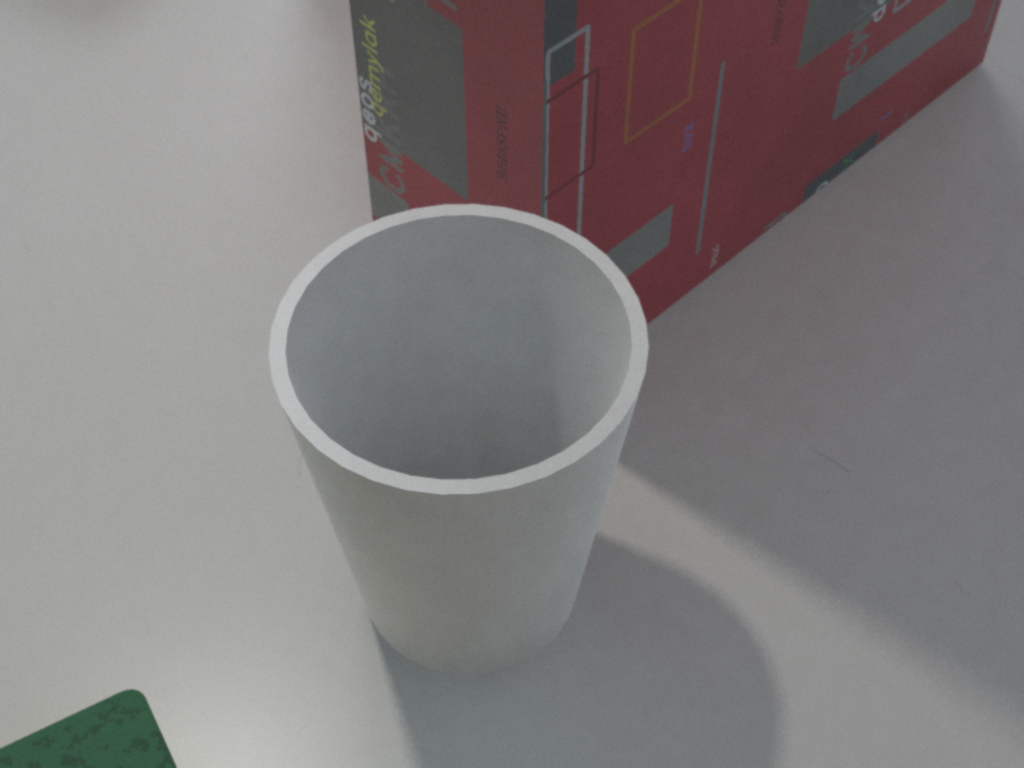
Guess how far the spot at pixel (377, 186) is from the lens. I need it in m.
Answer: 0.362
how much further is the spot at pixel (891, 0) than the spot at pixel (329, 346) from the cam
I need it in m.
Answer: 0.083
Pick the farther one: the spot at pixel (880, 371) or the spot at pixel (338, 323).
Answer: spot at pixel (880, 371)
What depth would a depth sensor at the camera report for the cup located at (462, 395) (m)?
Answer: 0.326
Judging from the image, how far is the spot at pixel (338, 323) from the spot at pixel (891, 0) (m)?
Answer: 0.175
